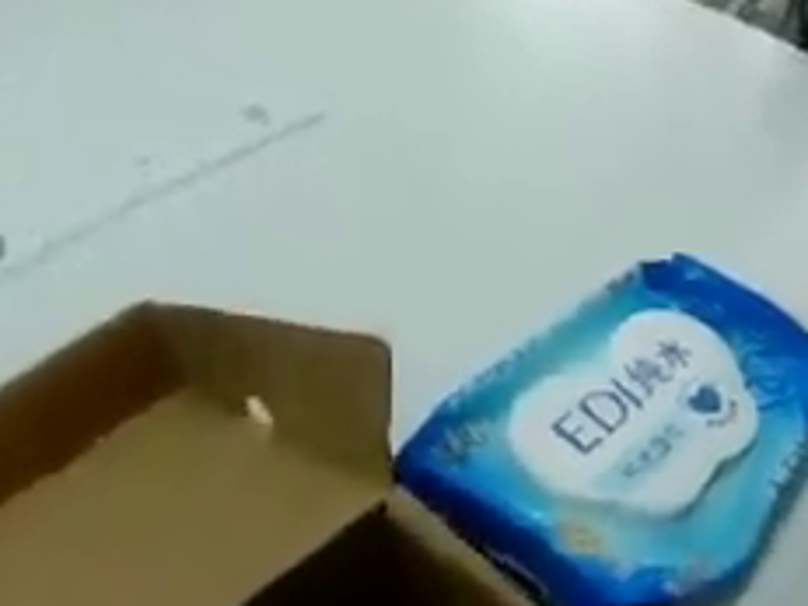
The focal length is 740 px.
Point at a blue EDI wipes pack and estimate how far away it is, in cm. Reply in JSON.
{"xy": [613, 460], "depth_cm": 25.7}
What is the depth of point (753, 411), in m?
0.280
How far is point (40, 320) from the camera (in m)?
0.329
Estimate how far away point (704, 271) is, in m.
0.323
